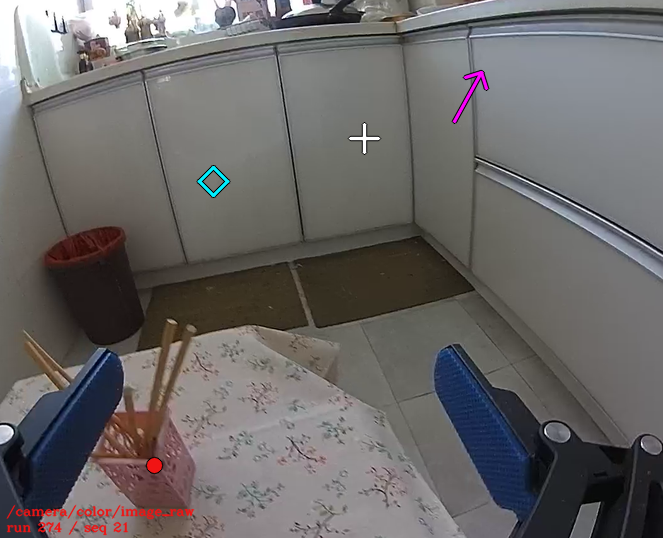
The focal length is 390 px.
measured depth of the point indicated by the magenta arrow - 753 mm
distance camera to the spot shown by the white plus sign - 1196 mm
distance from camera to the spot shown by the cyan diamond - 1146 mm
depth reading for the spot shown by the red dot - 303 mm
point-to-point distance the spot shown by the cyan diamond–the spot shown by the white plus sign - 498 mm
